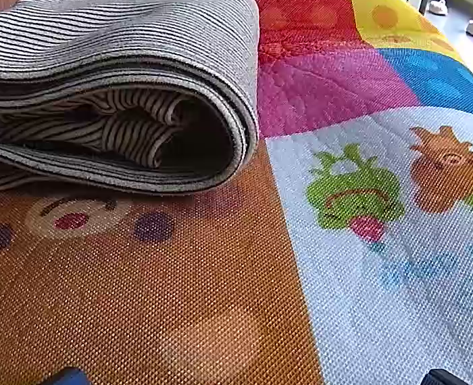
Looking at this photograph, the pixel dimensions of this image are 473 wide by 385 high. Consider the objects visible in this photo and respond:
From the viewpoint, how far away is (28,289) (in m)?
0.189

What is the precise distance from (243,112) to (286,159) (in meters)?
0.058

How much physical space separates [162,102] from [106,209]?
2.22 inches

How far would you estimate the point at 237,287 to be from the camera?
18.9 cm

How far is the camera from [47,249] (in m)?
0.209

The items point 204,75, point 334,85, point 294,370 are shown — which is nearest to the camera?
point 294,370

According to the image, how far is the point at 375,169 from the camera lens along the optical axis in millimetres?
249

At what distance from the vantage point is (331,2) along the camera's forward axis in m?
0.405

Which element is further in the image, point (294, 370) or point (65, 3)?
point (65, 3)

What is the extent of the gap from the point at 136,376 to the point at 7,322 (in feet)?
0.194

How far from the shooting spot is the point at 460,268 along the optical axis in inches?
7.47

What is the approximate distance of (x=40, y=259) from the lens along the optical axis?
0.668ft

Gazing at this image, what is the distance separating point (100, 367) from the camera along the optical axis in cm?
15.8

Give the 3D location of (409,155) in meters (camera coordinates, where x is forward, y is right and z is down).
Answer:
(0.250, 0.088, -0.020)

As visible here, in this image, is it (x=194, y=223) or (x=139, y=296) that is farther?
(x=194, y=223)

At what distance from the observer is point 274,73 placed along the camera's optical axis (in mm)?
348

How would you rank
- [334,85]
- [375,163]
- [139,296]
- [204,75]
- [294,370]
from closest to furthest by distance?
[294,370]
[139,296]
[204,75]
[375,163]
[334,85]

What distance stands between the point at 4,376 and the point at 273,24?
337mm

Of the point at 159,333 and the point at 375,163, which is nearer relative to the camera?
the point at 159,333

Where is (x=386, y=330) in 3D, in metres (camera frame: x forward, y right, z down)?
(0.170, 0.053, 0.048)

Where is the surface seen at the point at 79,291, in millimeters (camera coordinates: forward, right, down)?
(188, -61, 38)

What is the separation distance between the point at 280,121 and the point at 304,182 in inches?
2.48

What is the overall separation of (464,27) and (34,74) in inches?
119.40
